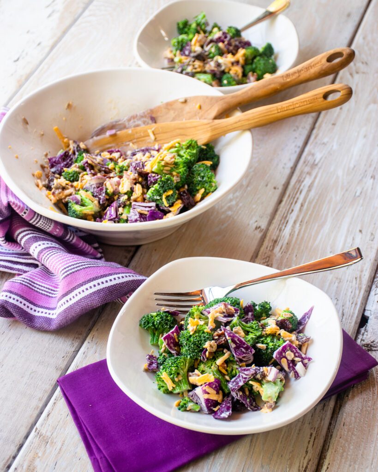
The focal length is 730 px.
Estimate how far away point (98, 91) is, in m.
0.814
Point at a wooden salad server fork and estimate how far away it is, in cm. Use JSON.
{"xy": [225, 125], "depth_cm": 76.1}
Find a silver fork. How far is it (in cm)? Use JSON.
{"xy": [219, 292], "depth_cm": 67.2}
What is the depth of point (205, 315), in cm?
64.2
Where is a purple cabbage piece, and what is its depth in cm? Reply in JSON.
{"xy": [292, 362], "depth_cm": 61.2}
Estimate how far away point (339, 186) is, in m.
0.830
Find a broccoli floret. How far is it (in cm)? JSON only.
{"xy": [180, 161], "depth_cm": 74.2}
